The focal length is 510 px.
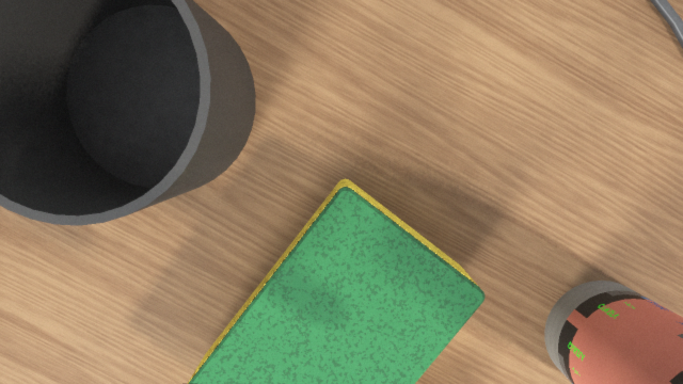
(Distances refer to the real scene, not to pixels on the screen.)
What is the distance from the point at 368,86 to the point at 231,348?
122 mm

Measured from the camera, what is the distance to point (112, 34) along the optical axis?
215 millimetres

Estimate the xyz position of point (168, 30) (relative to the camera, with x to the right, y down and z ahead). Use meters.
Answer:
(-0.074, -0.069, 0.215)

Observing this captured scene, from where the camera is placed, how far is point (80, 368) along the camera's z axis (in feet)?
0.78

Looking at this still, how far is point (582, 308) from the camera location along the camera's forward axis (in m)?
0.21

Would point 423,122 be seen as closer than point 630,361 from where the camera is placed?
No

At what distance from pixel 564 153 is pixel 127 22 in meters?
0.20

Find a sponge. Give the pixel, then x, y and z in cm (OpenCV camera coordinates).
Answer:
(346,304), at (0.2, 4.3, 19.3)

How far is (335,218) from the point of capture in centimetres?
18.9

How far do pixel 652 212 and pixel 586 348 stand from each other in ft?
0.24

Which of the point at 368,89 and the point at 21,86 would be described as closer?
the point at 21,86

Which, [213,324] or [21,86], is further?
[213,324]

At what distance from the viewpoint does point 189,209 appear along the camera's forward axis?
0.749 feet

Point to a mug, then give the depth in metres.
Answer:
[115,106], 0.219 metres

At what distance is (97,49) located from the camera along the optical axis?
0.709 ft

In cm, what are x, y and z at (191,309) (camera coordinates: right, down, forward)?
(-6.9, 5.4, 23.4)

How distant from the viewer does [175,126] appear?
22.0 cm

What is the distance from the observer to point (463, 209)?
0.23 meters
